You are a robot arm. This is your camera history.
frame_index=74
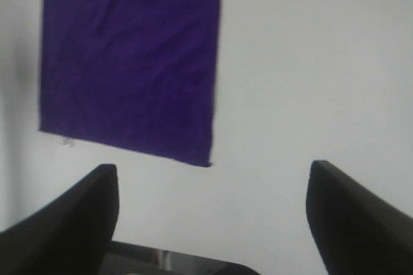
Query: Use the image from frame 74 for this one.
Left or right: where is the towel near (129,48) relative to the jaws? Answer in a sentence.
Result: The answer is left.
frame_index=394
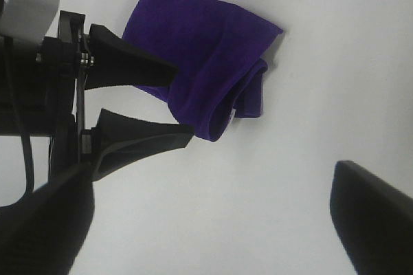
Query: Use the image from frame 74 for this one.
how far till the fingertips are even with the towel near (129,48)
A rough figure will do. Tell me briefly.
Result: Approx. 0.32 m.
